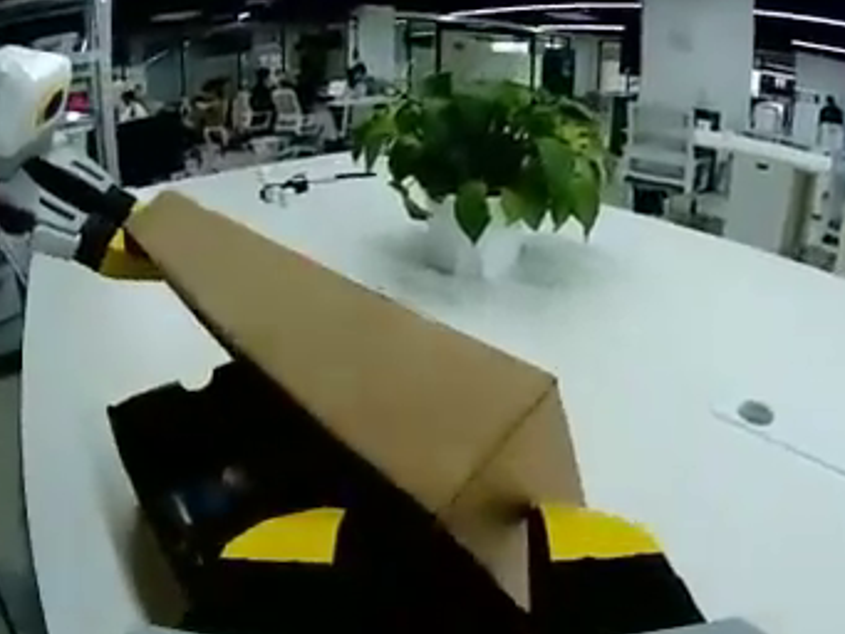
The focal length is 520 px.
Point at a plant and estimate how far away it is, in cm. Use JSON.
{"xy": [511, 142], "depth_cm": 65.0}
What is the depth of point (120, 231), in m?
0.28
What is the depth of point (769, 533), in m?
0.30
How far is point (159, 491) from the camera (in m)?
0.32
